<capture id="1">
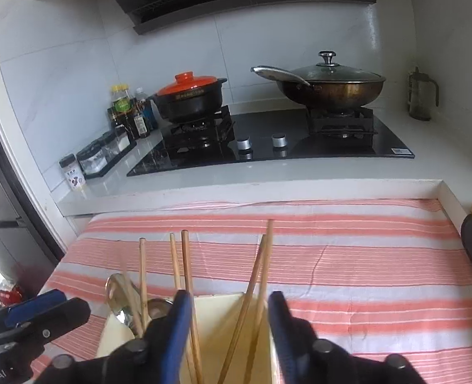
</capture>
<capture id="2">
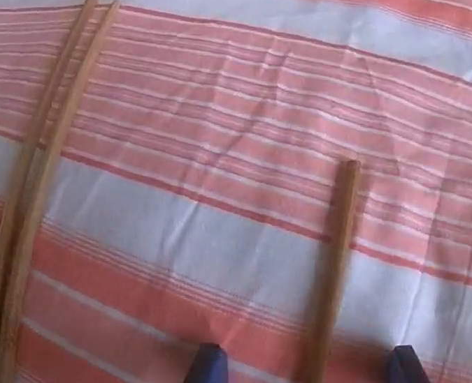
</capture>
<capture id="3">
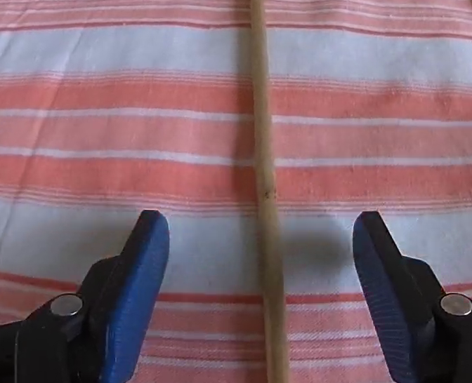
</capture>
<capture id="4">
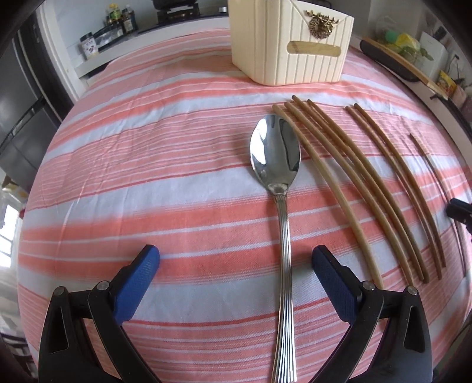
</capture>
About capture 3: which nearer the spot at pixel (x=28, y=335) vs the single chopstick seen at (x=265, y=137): the spot at pixel (x=28, y=335)
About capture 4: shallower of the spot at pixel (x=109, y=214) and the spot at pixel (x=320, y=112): the spot at pixel (x=109, y=214)
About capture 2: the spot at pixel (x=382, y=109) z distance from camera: 6.0 in
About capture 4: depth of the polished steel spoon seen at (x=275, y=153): 5.3 in
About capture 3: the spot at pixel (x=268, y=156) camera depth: 5.7 in
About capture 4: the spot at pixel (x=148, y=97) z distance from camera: 8.0 in
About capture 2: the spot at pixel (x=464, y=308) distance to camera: 4.5 in
